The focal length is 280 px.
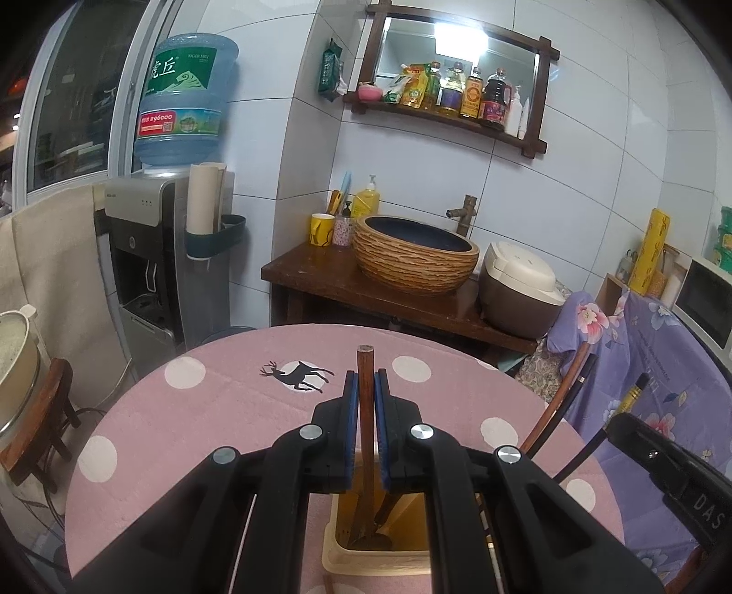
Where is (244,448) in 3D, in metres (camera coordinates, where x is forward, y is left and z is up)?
(0.284, 0.148, -0.172)

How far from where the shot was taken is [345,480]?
66 millimetres

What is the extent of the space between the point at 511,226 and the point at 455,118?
18.44 inches

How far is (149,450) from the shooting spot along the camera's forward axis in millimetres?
230

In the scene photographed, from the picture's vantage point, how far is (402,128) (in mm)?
893

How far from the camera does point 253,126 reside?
0.62m

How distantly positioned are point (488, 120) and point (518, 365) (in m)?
0.79

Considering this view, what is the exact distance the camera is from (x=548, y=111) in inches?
27.77

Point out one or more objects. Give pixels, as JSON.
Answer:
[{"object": "brown wooden spoon", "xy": [365, 411]}]

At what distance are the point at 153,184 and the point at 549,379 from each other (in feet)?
3.77

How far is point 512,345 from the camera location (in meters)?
0.66

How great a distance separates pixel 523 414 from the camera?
41.3cm

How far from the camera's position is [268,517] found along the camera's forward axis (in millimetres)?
47

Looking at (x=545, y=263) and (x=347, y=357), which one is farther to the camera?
(x=545, y=263)

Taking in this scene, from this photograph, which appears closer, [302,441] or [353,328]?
[302,441]

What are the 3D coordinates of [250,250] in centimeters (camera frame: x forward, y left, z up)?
(80.3, 35.8, 17.4)

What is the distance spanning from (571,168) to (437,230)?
2.109ft

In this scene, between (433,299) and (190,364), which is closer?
(190,364)
